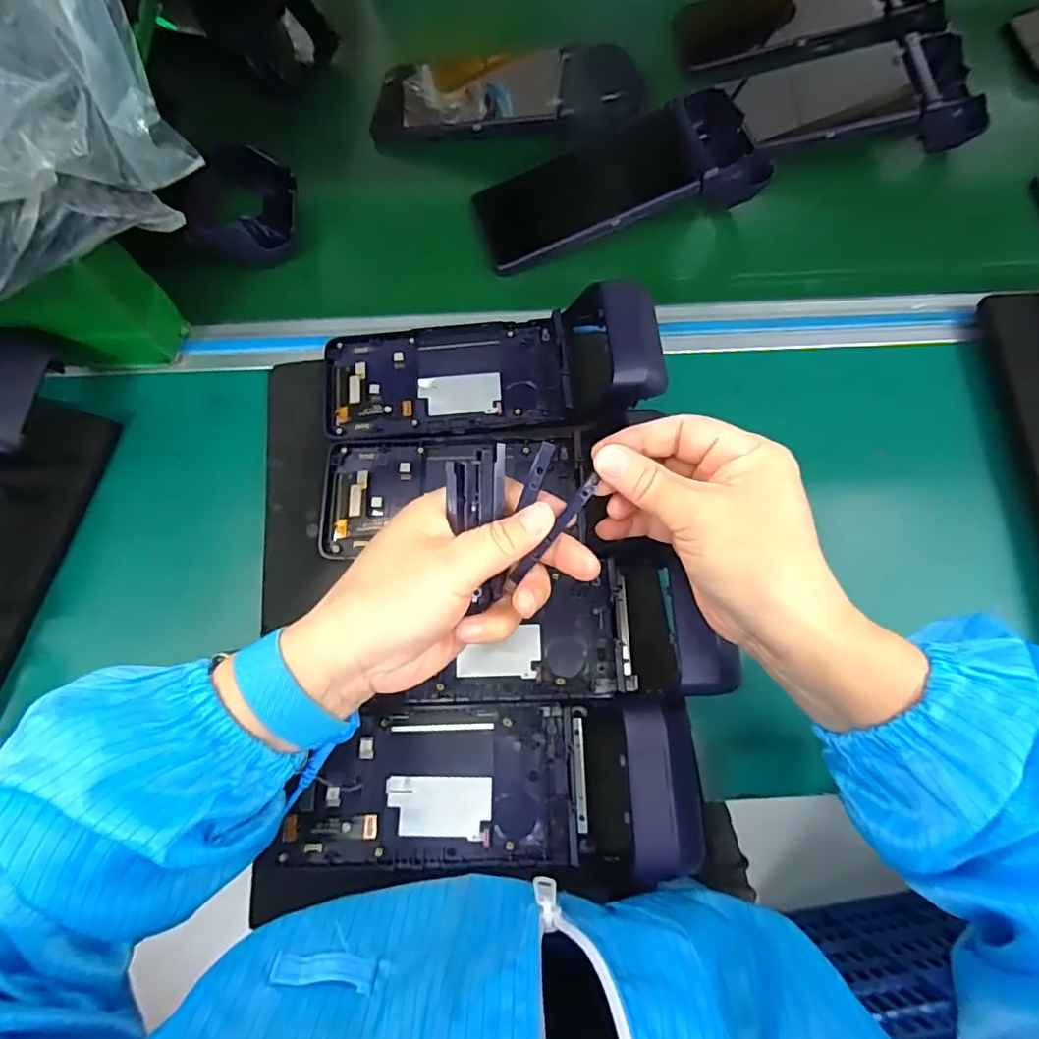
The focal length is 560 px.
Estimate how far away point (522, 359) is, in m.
0.341
